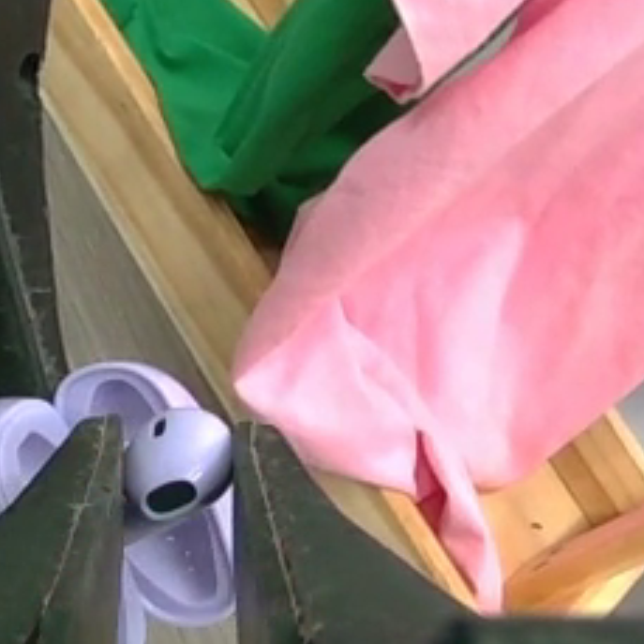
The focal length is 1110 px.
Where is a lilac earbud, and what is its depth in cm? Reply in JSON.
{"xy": [181, 456], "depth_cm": 13.6}
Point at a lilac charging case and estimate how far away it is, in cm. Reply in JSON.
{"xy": [4, 440], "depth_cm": 15.8}
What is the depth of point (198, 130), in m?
0.507
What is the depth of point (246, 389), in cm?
43.2
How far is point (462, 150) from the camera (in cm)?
35.3
